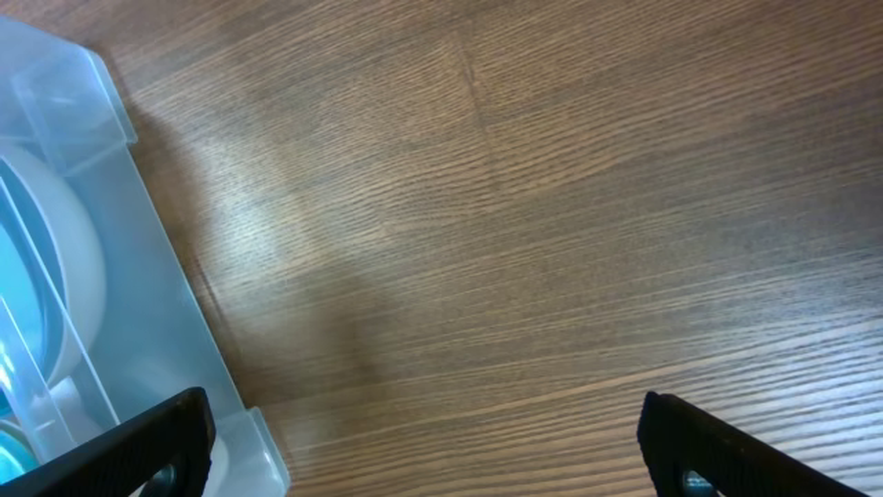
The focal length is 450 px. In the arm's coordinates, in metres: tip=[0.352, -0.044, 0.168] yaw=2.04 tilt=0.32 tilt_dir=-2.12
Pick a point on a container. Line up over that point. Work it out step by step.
Container: pixel (130, 304)
Spot straight below the gripper: (490, 259)
Error right in the picture ≈ -0.213 m
Error up in the picture ≈ -0.028 m
Picture right, in the arm's axes = (cos(yaw), sin(yaw)) = (cos(2.04), sin(2.04)) = (-0.452, 0.892)
Picture up, in the arm's axes = (-sin(yaw), cos(yaw)) = (-0.892, -0.452)
Move = error right × picture right + error up × picture up = -0.213 × (-0.452, 0.892) + (-0.028) × (-0.892, -0.452) = (0.121, -0.177) m
Goal = tip + move = (0.352, -0.044) + (0.121, -0.177) = (0.473, -0.221) m
Length of the move = √(0.121² + (-0.177)²) = 0.214 m
Lined up already (within 0.02 m)? 0.214 ≥ 0.02, so no
